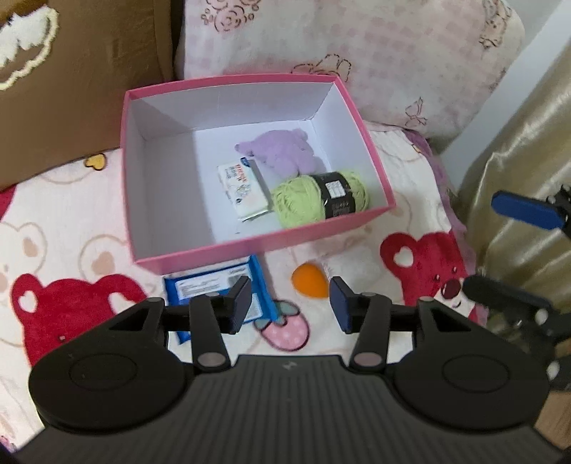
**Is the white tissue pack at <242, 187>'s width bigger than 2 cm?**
yes

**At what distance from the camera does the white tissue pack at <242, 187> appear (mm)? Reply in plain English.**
Measured from the camera, the white tissue pack at <242, 187> is 346 mm away.

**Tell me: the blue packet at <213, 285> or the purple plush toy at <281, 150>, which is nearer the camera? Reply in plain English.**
Of the blue packet at <213, 285> and the purple plush toy at <281, 150>, the shallower in depth is the blue packet.

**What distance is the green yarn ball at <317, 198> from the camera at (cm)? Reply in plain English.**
The range from the camera to the green yarn ball at <317, 198> is 31.2 cm.

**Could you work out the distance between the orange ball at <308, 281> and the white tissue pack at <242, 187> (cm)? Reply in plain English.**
The estimated distance from the white tissue pack at <242, 187> to the orange ball at <308, 281> is 15.0 cm.

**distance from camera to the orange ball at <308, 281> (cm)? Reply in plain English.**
The camera sees the orange ball at <308, 281> at a depth of 34.3 cm.

